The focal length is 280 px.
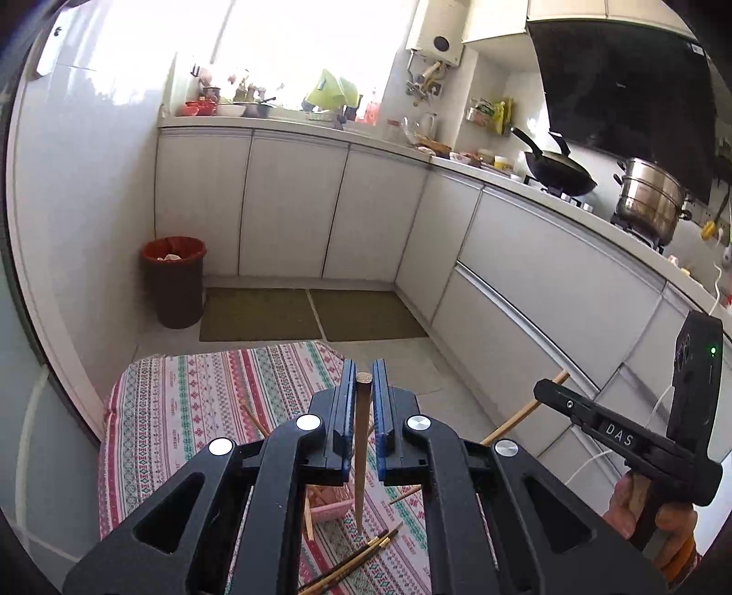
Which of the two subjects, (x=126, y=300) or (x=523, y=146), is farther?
(x=523, y=146)

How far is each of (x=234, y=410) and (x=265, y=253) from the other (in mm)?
851

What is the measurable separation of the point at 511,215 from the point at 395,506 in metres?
0.86

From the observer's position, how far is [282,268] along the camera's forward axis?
125.1 cm

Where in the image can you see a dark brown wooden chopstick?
[362,458]

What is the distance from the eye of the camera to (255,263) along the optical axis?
118.8 centimetres

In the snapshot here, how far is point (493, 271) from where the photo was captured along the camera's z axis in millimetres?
885

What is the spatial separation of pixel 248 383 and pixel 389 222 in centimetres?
100.5

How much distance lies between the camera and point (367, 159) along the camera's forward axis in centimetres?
109.3

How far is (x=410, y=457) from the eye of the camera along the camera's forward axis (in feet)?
0.22

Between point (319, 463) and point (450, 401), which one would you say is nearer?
point (319, 463)

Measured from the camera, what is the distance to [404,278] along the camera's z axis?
1426mm

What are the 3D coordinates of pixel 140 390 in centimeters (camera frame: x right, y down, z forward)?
(-44.8, 18.1, 40.4)

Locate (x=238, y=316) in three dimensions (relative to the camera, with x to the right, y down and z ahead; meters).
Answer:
(-0.526, 0.070, 1.080)

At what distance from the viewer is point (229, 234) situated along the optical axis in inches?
41.87

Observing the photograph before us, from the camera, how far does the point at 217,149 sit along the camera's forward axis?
2.803ft

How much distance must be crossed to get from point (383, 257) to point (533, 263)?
2.596ft

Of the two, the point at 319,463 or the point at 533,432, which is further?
the point at 533,432
